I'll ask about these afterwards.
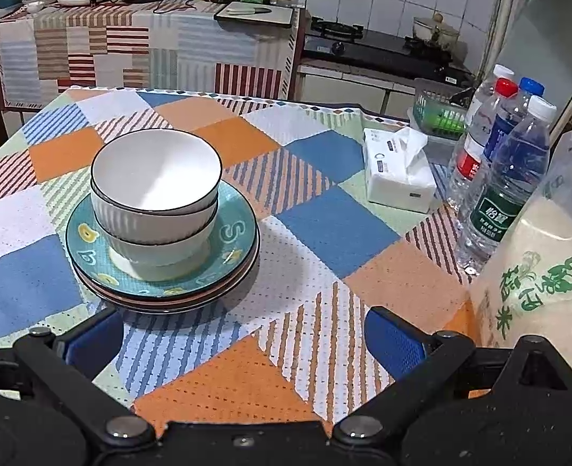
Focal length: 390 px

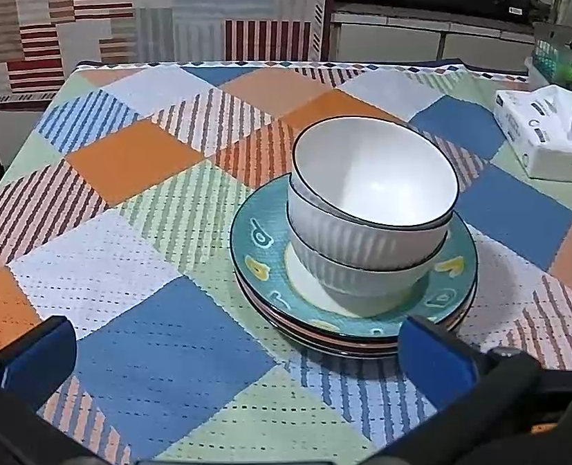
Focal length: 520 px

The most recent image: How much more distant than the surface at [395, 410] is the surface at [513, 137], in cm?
25.9 cm
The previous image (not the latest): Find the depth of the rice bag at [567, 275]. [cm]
26.3 cm
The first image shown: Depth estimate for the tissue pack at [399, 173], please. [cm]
54.6 cm
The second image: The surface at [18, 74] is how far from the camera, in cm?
145.5 cm
